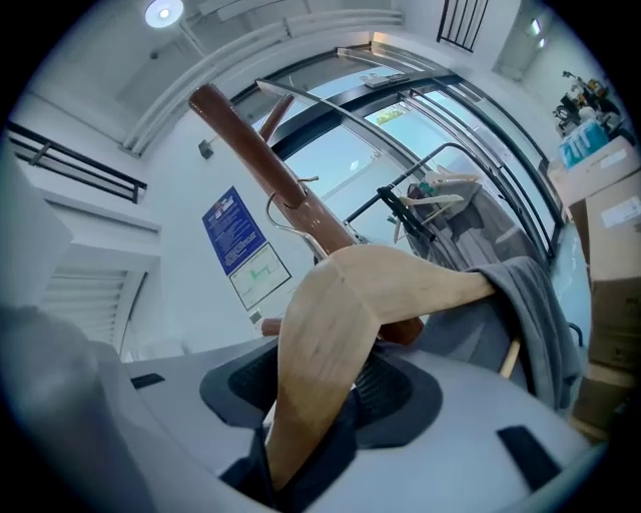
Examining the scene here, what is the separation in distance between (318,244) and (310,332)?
0.215 feet

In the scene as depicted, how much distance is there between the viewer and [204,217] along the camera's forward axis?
0.794m

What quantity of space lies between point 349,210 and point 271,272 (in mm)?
665

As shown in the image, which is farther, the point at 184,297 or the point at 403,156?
the point at 403,156

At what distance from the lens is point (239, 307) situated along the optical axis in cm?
69.1

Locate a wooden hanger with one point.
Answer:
(341, 322)

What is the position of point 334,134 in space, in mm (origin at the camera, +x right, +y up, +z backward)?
(125, 1140, -1167)

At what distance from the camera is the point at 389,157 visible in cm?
101.9

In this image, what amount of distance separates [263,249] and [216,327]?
0.524m

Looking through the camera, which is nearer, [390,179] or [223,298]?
[223,298]

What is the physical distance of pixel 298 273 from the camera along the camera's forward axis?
66.1 centimetres

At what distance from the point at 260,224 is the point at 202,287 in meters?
0.513

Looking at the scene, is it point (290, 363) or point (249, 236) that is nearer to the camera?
point (290, 363)

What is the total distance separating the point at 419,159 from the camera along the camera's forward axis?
2.983ft

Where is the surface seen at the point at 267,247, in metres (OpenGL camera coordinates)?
(-0.250, 0.049, -0.696)

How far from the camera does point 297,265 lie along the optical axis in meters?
0.666

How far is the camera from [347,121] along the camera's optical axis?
106.9cm

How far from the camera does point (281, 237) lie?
692 mm
